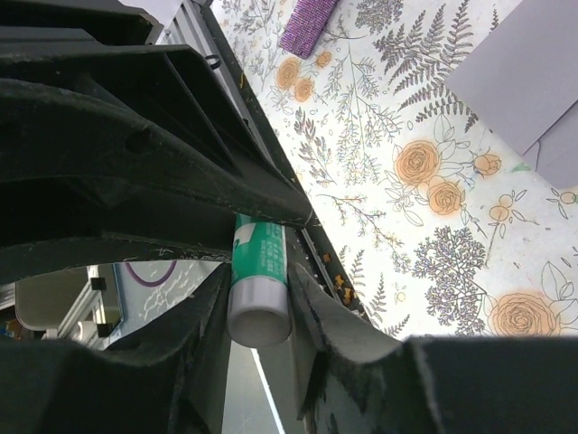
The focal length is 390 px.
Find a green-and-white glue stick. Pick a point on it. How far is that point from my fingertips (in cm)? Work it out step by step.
Where the fingertips would meet: pixel (259, 269), depth ≈ 14.9 cm
Green-and-white glue stick: pixel (259, 325), depth ≈ 11.7 cm
Forward = object depth - fingertip depth = 11.7 - 14.9 = -3.2 cm
Right of the fingertips ≈ 0.0 cm
Down from the fingertips ≈ 1.3 cm
Distance = √(forward² + right² + down²) = √((-3.2)² + 0.0² + 1.3²) = 3.5 cm
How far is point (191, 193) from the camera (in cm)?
12.0
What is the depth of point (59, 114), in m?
0.079
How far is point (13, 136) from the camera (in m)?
0.075
